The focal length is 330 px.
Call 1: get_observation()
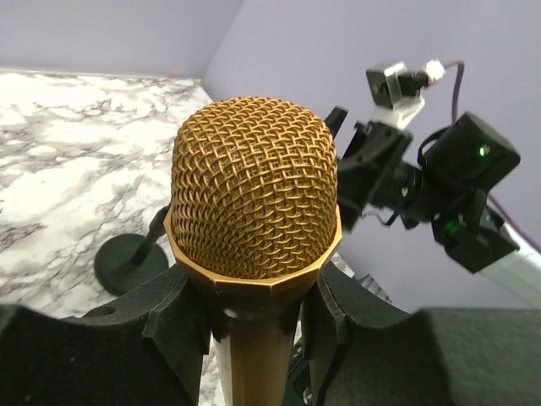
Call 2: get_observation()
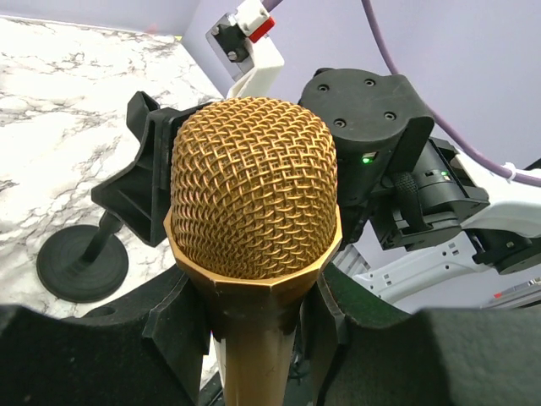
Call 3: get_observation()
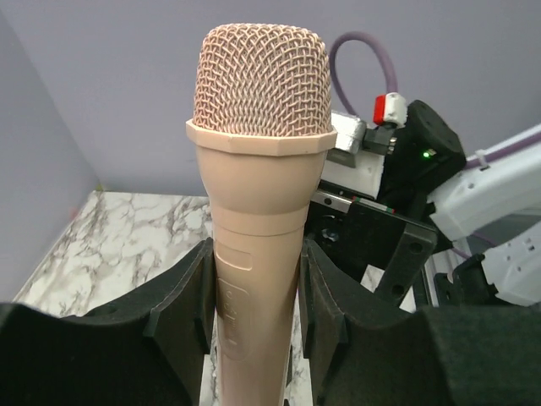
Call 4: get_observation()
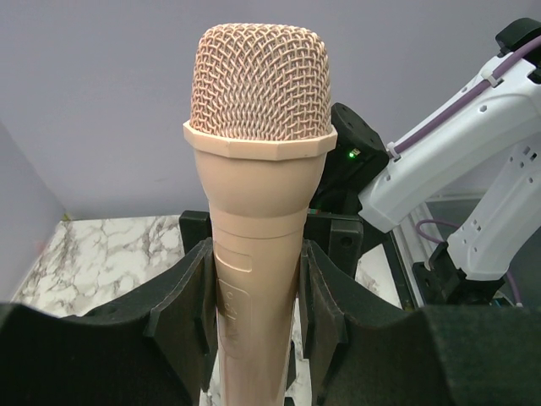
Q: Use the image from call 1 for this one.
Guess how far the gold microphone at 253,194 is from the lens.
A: 72 mm
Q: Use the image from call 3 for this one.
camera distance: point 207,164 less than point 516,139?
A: Yes
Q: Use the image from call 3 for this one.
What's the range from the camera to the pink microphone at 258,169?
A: 101 mm
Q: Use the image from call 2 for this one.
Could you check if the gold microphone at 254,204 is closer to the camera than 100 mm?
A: Yes
